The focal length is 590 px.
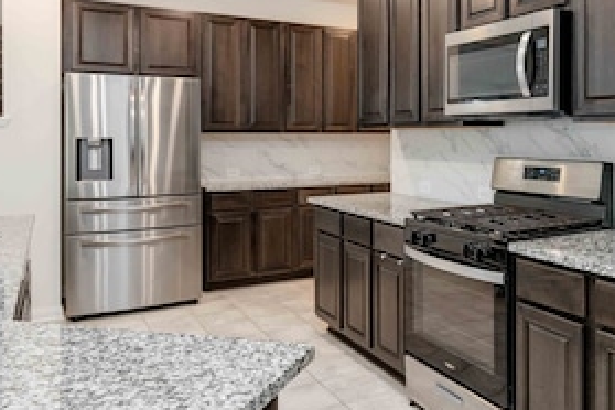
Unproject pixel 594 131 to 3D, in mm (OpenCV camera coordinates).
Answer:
(1307, -334, 2493)

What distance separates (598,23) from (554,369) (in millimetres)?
1294

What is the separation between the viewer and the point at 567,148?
8.75 ft

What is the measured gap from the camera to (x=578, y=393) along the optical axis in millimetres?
1903

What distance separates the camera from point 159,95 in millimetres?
4729

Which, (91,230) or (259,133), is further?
(259,133)

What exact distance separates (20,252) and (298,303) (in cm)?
276

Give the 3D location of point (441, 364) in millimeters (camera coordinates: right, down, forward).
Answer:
(617, 706, 2659)

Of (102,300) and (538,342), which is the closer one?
(538,342)

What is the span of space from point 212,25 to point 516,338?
157 inches

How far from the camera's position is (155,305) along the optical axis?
4.89 metres

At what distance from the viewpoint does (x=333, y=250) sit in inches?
148

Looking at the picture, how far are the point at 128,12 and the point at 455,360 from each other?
3.82 m

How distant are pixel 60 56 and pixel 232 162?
5.76ft

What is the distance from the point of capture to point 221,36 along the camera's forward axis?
17.3 ft

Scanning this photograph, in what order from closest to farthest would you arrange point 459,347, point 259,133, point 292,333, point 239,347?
1. point 239,347
2. point 459,347
3. point 292,333
4. point 259,133

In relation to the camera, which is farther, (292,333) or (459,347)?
(292,333)

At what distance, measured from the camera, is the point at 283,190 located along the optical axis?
5466 millimetres

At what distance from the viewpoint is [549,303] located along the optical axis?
1982mm

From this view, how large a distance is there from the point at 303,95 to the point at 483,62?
315 centimetres

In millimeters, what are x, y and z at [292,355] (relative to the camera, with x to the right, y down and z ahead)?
(-16, 280, 1182)

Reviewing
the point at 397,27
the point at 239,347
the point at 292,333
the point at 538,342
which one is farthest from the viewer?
the point at 292,333

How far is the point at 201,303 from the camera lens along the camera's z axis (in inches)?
199
